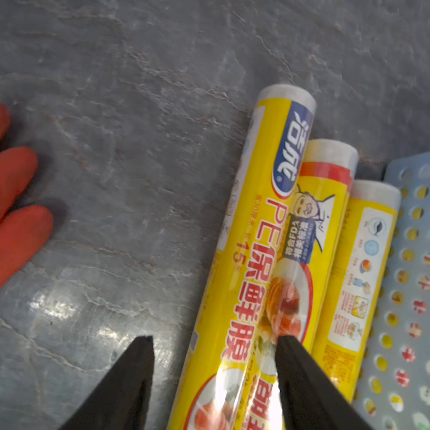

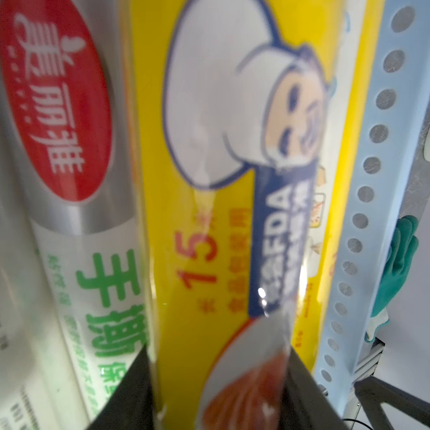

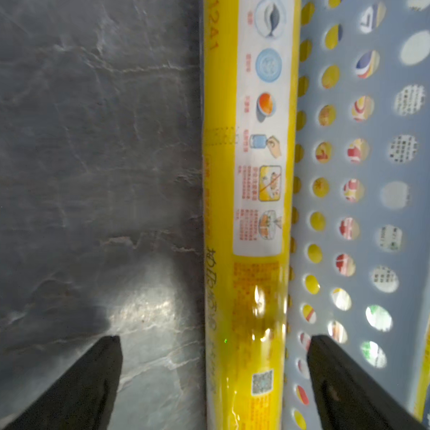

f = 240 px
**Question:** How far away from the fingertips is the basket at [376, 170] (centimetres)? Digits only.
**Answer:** 8.9

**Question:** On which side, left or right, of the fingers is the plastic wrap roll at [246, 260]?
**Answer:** right

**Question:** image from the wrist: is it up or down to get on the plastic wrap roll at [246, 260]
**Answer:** up

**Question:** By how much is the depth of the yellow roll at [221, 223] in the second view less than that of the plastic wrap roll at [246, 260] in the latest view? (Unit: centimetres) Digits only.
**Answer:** 4.5

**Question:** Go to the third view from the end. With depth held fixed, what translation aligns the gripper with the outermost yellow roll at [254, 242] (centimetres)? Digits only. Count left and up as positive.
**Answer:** (-2.6, +0.9)

